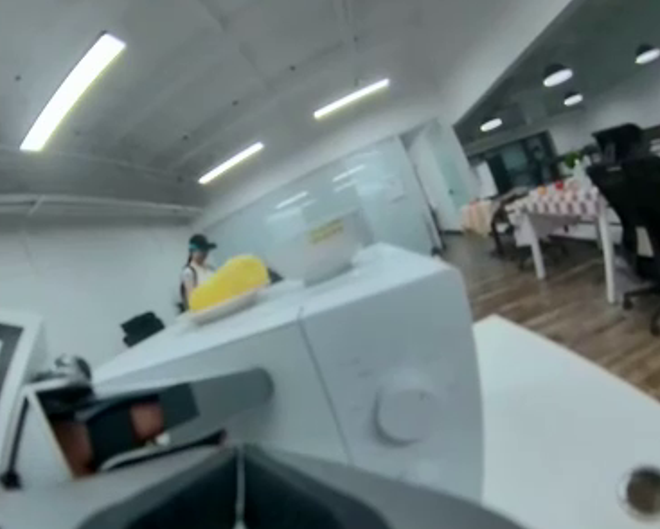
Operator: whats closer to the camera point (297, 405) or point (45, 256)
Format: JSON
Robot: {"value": "point (297, 405)"}
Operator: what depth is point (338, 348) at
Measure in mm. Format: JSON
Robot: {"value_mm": 165}
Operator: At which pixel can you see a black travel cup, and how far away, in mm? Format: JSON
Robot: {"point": null, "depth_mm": null}
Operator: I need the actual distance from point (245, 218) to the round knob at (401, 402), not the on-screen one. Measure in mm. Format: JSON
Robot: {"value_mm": 5563}
